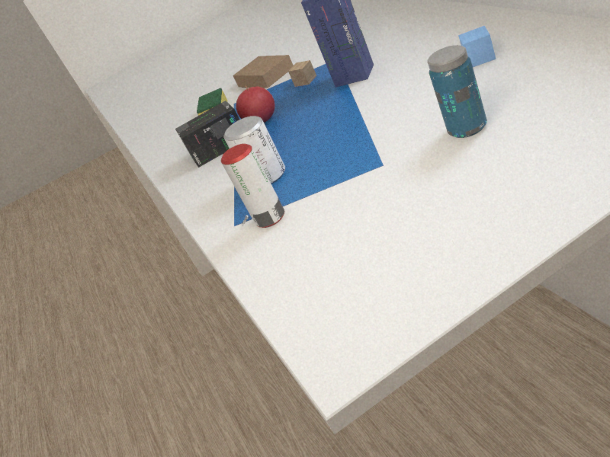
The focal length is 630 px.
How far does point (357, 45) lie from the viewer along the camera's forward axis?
4.288 ft

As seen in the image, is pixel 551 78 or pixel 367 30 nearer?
pixel 551 78

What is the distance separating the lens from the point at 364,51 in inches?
52.59

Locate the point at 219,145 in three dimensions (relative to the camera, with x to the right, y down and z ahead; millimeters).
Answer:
(-178, -173, 1316)

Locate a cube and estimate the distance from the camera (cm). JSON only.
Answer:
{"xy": [302, 73], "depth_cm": 143.0}

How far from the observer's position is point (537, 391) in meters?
1.65

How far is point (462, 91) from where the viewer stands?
3.131 ft

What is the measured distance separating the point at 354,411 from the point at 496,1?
1.03 m

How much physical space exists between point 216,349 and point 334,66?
1.29 metres

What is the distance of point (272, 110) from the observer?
4.424 feet

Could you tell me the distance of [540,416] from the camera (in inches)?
62.78

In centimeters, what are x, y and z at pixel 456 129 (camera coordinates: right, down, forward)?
(23.8, -15.5, 99.8)

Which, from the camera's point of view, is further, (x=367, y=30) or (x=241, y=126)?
(x=367, y=30)

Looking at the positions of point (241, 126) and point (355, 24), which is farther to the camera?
point (355, 24)

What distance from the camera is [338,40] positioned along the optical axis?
4.254ft

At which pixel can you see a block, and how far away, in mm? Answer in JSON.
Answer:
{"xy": [478, 46], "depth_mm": 1164}

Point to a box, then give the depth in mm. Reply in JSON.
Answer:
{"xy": [207, 133], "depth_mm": 1297}

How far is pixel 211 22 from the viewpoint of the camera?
90.06 inches

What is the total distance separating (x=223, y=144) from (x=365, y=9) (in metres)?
0.66

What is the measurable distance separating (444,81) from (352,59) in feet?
1.32
